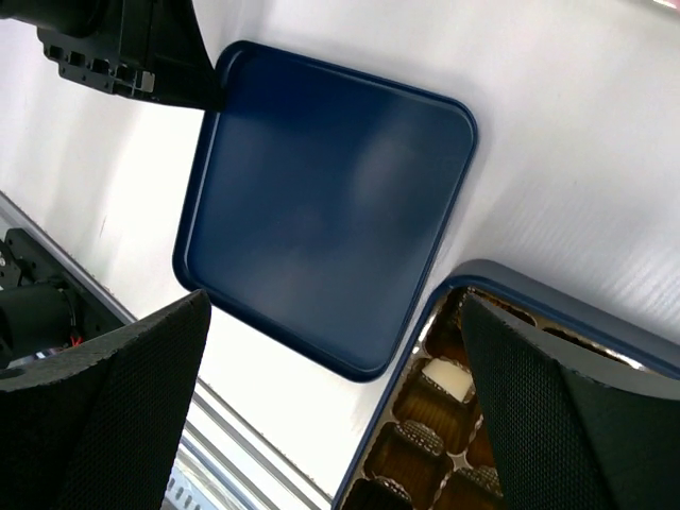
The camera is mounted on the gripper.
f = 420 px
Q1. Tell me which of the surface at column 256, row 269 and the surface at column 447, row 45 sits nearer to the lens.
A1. the surface at column 447, row 45

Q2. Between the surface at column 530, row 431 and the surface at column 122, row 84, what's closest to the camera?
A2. the surface at column 530, row 431

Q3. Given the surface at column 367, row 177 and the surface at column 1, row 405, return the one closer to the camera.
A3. the surface at column 1, row 405

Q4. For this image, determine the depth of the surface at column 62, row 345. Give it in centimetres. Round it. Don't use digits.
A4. thirty-eight centimetres

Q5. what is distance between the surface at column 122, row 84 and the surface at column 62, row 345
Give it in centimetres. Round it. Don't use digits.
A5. twenty-eight centimetres

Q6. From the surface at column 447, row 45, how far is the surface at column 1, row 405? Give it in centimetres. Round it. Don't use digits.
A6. twenty-five centimetres

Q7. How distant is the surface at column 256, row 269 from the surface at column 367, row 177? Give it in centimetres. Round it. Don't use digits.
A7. eleven centimetres

